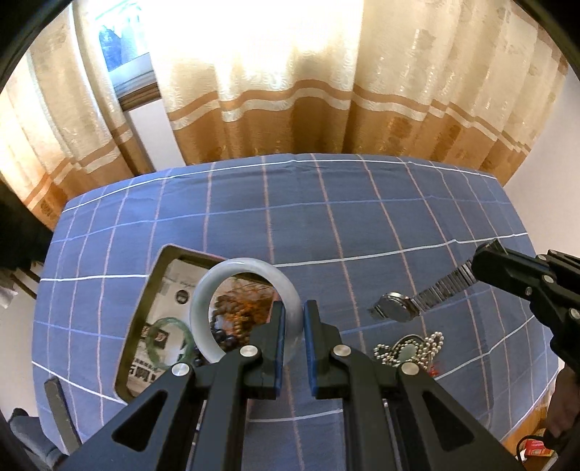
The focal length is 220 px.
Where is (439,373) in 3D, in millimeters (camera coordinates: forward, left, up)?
(204, -187, -157)

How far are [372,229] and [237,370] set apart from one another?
28.1 centimetres

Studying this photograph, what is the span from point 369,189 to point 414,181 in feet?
0.338

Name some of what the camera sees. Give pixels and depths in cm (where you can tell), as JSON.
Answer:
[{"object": "pale jade bangle", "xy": [221, 275]}, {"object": "green bangle", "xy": [170, 342]}, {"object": "open jewelry box", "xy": [156, 270], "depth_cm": 22.8}, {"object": "silver watch", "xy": [395, 312]}, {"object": "silver ball-chain necklace", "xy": [410, 350]}, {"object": "blue checked cloth", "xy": [326, 225], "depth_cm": 30.4}]

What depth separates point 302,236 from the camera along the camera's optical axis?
11.62 inches

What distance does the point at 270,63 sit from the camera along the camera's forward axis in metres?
0.422

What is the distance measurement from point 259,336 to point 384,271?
0.227m

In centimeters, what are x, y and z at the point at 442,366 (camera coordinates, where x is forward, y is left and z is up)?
(20.8, -19.2, -15.0)

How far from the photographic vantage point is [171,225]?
0.298 meters

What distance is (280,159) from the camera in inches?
14.11

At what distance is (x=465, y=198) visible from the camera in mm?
347

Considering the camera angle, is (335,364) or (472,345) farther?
(472,345)

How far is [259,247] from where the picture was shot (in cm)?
28.6

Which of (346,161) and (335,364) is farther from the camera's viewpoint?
(346,161)

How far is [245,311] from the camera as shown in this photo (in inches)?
8.79

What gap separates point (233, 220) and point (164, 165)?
0.695 m

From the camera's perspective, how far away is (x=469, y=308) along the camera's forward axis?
0.791 feet

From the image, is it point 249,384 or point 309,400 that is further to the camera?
point 309,400
